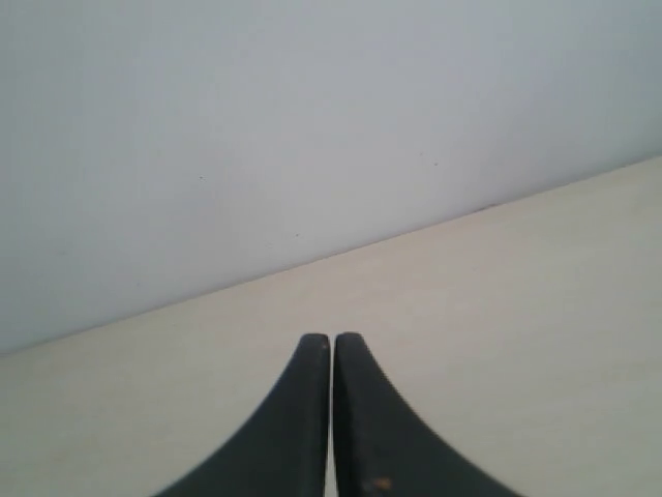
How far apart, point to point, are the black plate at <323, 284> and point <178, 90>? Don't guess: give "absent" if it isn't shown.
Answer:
absent
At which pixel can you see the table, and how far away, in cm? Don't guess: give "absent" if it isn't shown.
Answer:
<517, 300>, 48.8 cm
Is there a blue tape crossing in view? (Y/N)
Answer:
N
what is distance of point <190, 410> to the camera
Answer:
50.1 cm
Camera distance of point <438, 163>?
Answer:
65.3 cm
